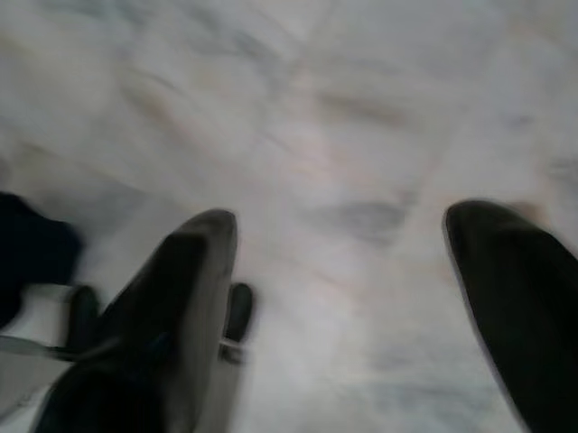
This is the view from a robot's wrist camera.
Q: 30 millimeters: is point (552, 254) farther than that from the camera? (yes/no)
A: yes
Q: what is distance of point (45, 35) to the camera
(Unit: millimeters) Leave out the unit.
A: 759
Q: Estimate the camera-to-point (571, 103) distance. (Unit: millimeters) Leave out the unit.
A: 776
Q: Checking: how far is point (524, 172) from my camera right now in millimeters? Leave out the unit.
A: 769
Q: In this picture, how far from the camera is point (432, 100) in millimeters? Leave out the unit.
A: 749
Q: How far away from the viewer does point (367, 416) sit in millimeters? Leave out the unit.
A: 719
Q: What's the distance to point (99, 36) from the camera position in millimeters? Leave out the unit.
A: 745
